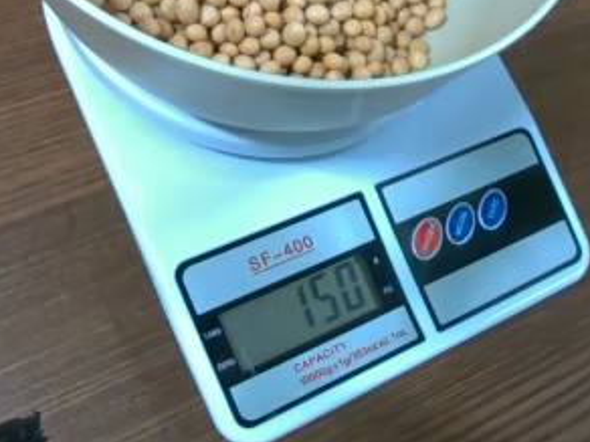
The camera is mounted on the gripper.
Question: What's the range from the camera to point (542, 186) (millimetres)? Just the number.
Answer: 241

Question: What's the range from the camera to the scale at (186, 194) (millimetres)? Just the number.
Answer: 216

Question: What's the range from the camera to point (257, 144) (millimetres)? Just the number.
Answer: 211

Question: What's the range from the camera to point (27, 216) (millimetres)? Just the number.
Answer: 230

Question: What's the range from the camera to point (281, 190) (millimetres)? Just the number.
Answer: 222

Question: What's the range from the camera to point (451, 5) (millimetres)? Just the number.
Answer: 225

